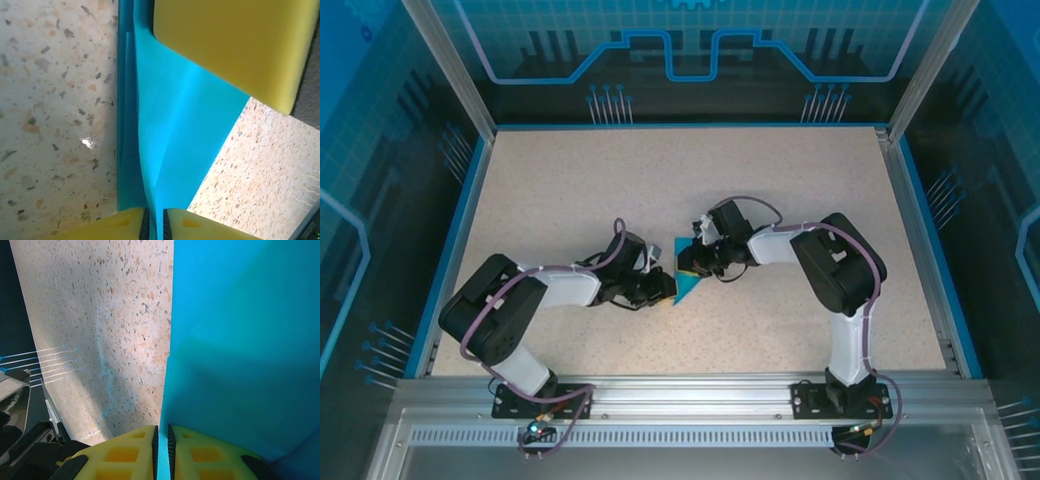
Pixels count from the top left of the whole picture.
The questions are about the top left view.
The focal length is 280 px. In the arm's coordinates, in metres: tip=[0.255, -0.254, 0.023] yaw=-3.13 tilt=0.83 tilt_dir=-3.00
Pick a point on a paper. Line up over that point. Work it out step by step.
Paper: pixel (171, 126)
Going straight down, the gripper lands at: (132, 204)
Gap right in the picture ~ 0.020 m
Gap up in the picture ~ 0.024 m
Picture right, in the arm's axes = (cos(yaw), sin(yaw)) = (cos(-3.13), sin(-3.13)) = (-1.000, -0.012)
Picture up, in the arm's axes = (-sin(yaw), cos(yaw)) = (0.012, -1.000)
Move = gap right * picture right + gap up * picture up = 0.020 * (-1.000, -0.012) + 0.024 * (0.012, -1.000) = (-0.020, -0.024) m
Target = tip + move = (0.255, -0.254) + (-0.020, -0.024) = (0.235, -0.278) m
Distance to move = sqrt((-0.020)**2 + (-0.024)**2) = 0.031 m
Lined up to begin with (within 0.02 m)? 0.031 >= 0.02, so no
